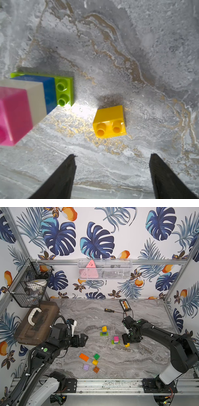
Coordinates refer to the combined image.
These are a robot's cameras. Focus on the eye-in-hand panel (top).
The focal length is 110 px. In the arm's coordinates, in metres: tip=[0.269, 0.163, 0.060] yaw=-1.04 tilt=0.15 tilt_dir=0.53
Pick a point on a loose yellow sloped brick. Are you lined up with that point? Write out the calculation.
Loose yellow sloped brick: pixel (109, 121)
Where the gripper would land: (115, 125)
Error right in the picture ≈ -0.005 m
Error up in the picture ≈ 0.023 m
Picture right, in the arm's axes = (cos(yaw), sin(yaw)) = (cos(-1.04), sin(-1.04)) = (0.506, -0.862)
Picture up, in the arm's axes = (-sin(yaw), cos(yaw)) = (0.862, 0.506)
Move = error right · picture right + error up · picture up = -0.005 · (0.506, -0.862) + 0.023 · (0.862, 0.506) = (0.017, 0.016) m
New position = tip + move = (0.269, 0.163) + (0.017, 0.016) = (0.286, 0.179) m
Length of the move = √(0.017² + 0.016²) = 0.023 m
Lined up (within 0.02 m)? 0.023 ≥ 0.02, so no
